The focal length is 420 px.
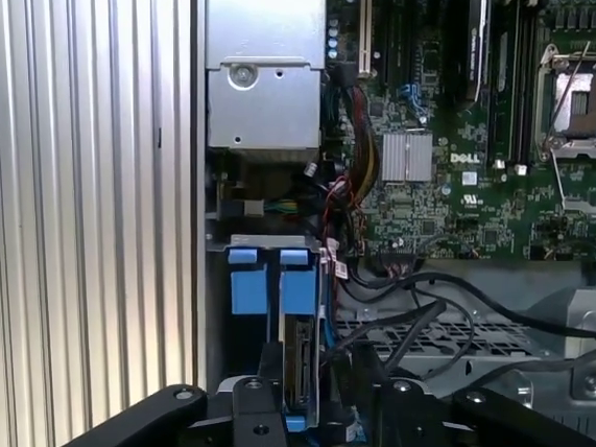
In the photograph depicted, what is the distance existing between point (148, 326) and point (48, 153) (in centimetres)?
19.5

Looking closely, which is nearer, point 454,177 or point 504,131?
point 504,131

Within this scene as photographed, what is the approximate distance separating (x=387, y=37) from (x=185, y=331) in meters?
0.34

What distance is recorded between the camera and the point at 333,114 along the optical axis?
0.36m

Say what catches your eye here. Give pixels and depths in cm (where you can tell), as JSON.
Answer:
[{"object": "motherboard", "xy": [443, 186], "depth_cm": 37.6}, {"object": "cables", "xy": [435, 310]}, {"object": "silver power-supply box", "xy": [263, 93], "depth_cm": 23.2}]

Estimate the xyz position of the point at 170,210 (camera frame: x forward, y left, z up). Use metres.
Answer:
(0.402, 0.125, 0.013)

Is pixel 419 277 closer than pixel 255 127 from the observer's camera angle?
No

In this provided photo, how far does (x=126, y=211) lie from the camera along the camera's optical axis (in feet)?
1.31

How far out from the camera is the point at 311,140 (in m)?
0.23

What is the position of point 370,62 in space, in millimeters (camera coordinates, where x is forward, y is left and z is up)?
(364, -63, 140)

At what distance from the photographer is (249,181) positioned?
0.34 metres

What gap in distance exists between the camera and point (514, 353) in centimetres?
31.8

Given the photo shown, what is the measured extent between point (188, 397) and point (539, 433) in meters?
0.08

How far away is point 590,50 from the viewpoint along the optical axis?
1.245ft

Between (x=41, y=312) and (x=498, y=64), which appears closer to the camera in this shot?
(x=498, y=64)

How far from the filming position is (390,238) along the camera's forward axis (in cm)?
38.4

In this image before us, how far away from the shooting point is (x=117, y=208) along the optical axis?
399 mm

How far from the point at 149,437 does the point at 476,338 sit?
1.076 ft
